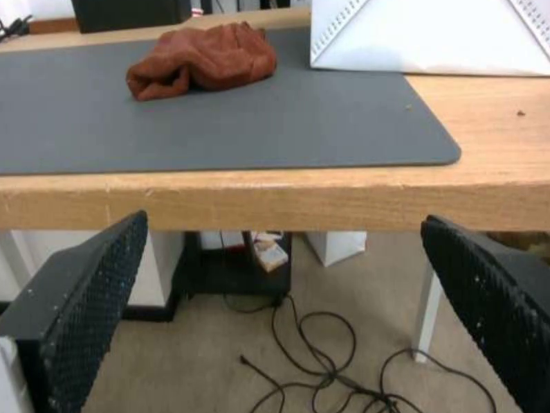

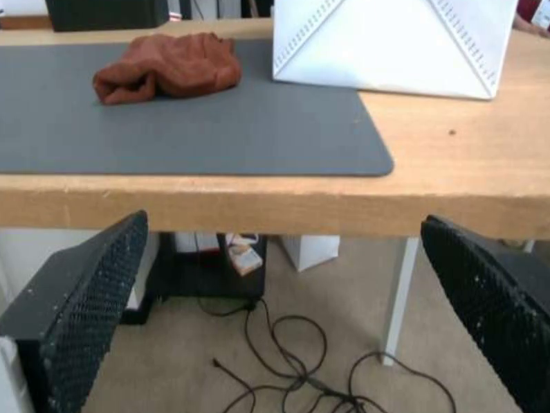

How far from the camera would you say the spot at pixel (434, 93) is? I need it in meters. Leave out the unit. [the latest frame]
0.315
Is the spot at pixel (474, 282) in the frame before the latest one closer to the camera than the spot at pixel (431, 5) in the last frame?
yes
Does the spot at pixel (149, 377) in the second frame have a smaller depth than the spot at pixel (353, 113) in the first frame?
no
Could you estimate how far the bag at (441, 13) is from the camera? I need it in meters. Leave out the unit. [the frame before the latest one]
0.287
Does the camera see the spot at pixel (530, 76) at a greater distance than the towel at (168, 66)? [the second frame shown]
yes
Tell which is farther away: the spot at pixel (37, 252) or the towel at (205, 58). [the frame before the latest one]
spot at pixel (37, 252)
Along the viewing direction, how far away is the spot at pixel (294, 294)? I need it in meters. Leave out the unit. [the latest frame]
1.248
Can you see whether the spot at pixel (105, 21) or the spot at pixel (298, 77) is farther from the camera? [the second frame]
spot at pixel (105, 21)
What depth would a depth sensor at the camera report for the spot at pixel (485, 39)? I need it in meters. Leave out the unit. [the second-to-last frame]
0.285
